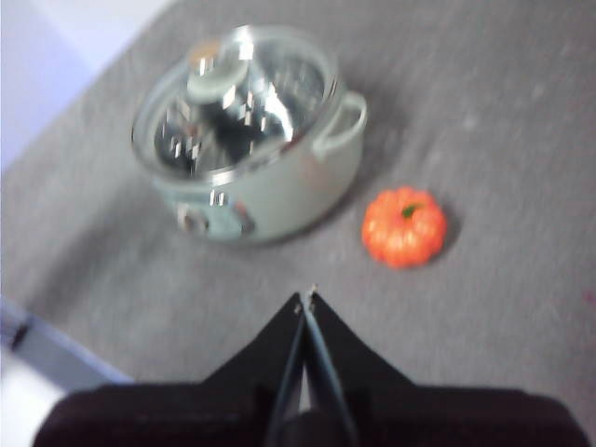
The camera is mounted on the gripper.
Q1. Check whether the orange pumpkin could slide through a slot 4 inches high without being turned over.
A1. yes

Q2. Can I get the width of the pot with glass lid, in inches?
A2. about 8.6 inches

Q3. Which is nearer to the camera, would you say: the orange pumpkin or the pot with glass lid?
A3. the orange pumpkin

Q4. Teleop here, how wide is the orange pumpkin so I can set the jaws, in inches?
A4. about 3.1 inches

